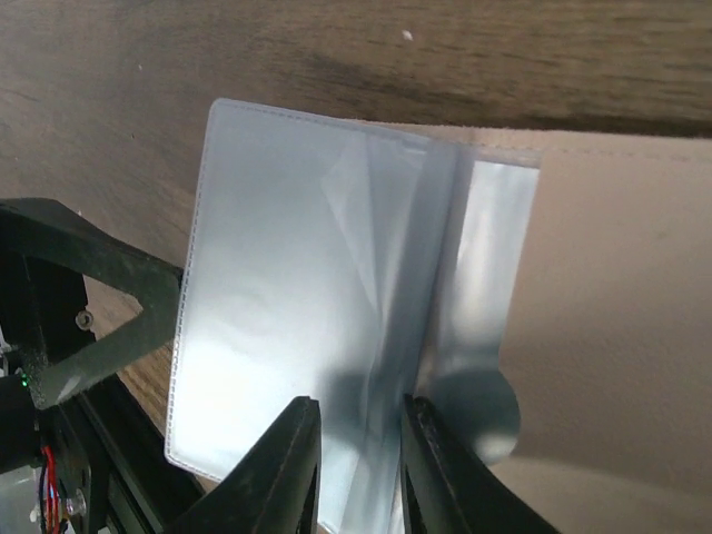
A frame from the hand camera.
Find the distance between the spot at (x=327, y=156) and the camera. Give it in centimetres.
The camera is 9.1 centimetres from the spot at (x=327, y=156).
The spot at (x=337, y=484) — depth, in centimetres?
Close to 10.0 centimetres.
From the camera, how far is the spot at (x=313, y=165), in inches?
Somewhere near 3.6 inches.
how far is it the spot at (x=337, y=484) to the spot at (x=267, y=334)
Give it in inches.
Just about 1.5 inches.
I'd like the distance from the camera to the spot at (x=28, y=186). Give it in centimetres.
The depth is 31.5 centimetres.
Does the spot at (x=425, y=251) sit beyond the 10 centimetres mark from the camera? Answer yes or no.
no
